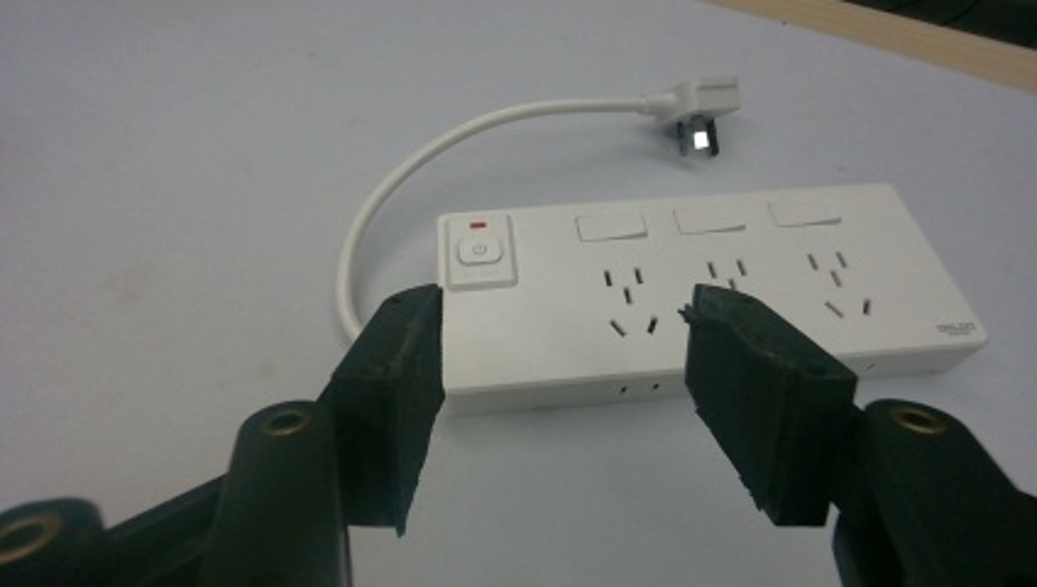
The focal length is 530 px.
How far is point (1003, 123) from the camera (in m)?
0.311
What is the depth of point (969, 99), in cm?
32.2
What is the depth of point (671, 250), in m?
0.228
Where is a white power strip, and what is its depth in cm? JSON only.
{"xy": [571, 277], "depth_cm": 22.1}
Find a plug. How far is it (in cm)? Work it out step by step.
Location: (686, 108)
Edge pixels: (692, 82), (698, 150)
Size in pixels = √((698 − 692)² + (150 − 82)²) = 68 px
Physical size ≈ 3.4 cm
Distance = focal length × physical size / size in pixels = 530 × 3.4 / 68 = 26.5 cm
